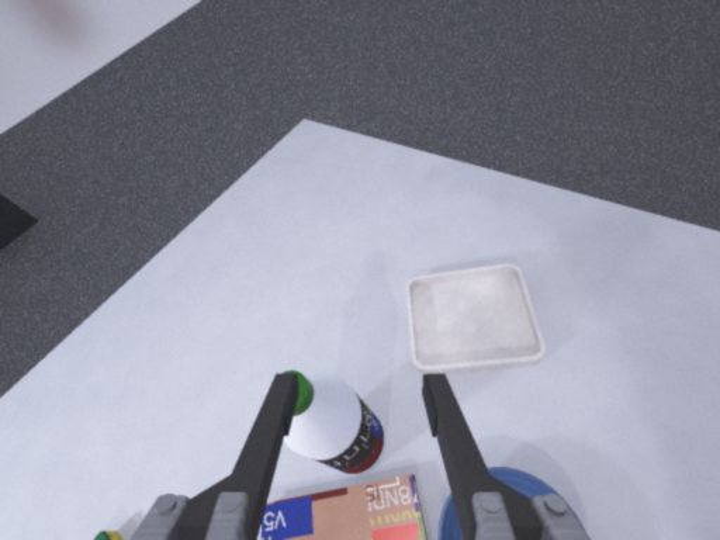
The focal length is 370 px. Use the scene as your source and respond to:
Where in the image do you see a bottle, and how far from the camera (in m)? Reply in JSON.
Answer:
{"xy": [335, 425], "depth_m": 0.288}

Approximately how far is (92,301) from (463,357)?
6.081 ft

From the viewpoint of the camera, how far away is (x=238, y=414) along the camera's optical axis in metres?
0.474

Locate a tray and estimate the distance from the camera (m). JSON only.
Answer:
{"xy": [473, 321], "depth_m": 0.462}

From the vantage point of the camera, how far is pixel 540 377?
1.342ft

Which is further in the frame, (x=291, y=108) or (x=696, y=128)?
(x=291, y=108)

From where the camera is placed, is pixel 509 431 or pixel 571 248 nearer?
pixel 509 431

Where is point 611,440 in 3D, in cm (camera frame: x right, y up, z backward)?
(24.6, -16.8, -36.1)

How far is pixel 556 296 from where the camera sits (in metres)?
0.457

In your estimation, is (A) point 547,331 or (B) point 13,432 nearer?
(A) point 547,331

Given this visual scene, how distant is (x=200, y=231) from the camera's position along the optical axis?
0.702m

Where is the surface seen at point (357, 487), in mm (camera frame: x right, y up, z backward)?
(-2, -224, -380)

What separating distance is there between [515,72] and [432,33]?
74.0 centimetres

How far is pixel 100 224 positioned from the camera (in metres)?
2.042

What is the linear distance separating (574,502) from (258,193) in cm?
66.3

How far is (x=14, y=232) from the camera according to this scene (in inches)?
85.13

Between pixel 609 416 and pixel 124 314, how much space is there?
2.315ft

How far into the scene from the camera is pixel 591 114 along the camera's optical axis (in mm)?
1574

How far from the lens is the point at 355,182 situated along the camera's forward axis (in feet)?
2.199
